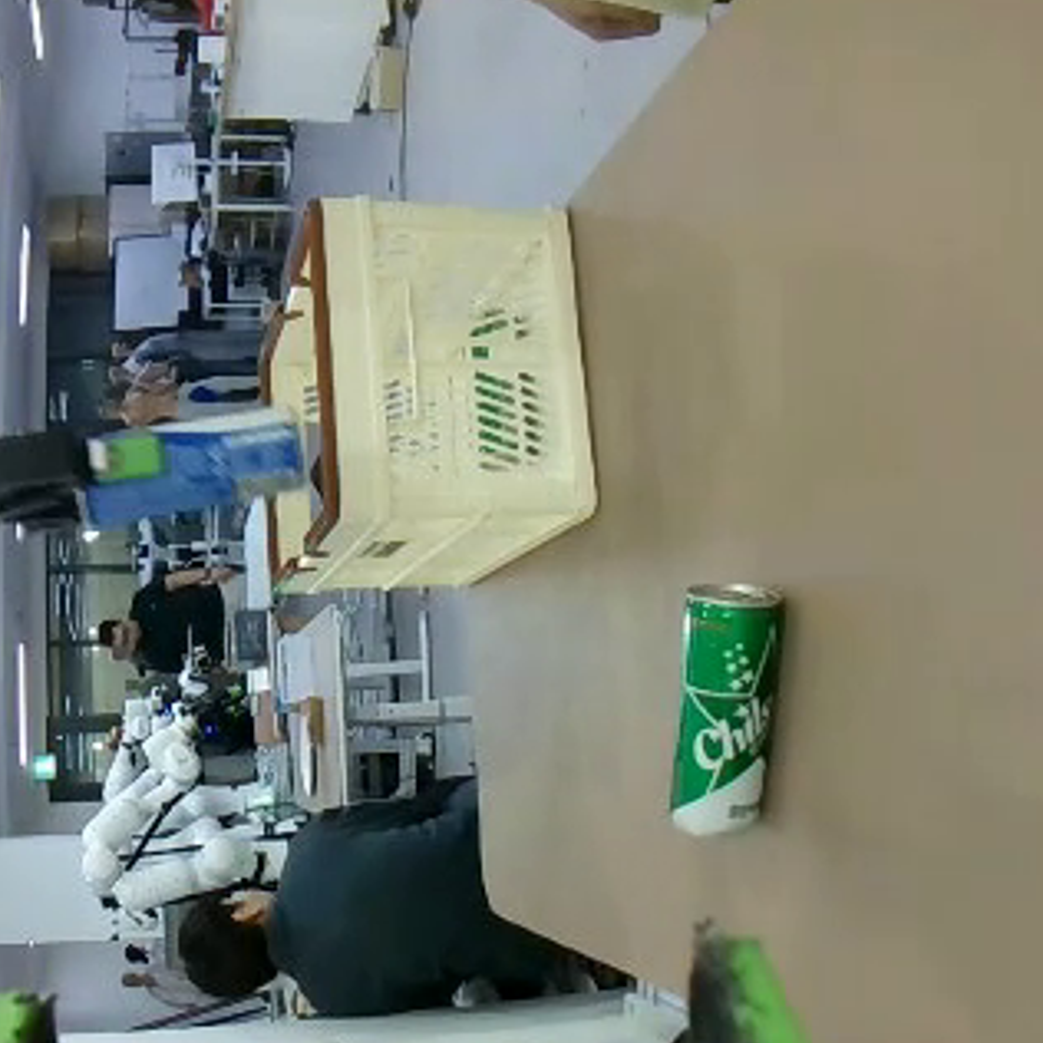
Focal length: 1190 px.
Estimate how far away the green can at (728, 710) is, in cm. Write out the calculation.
True size: about 5.3 cm
Opposite edges: (679, 707), (774, 713)
Apparent size = sqrt((774 - 679)^2 + (713 - 707)^2) = 95 px
Depth = focal length * true size / apparent size = 1190 * 5.3 / 95 = 66.4 cm
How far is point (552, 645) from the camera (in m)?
0.999
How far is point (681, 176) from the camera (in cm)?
70.0
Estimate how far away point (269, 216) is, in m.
5.259
